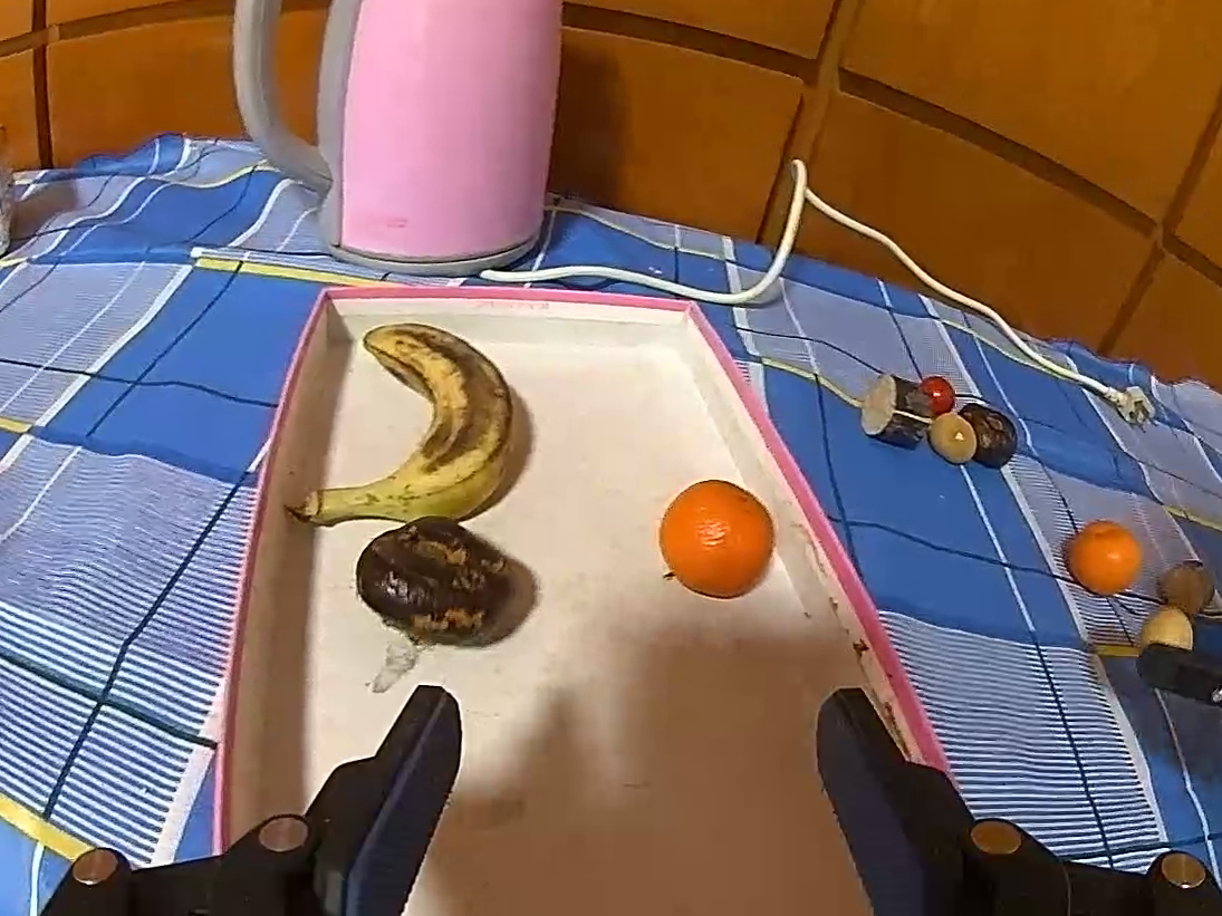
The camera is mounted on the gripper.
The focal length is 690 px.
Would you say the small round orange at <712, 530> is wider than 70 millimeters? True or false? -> False.
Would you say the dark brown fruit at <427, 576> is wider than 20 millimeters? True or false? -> True.
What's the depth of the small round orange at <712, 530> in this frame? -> 220 millimeters.
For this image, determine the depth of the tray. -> 170 millimeters.
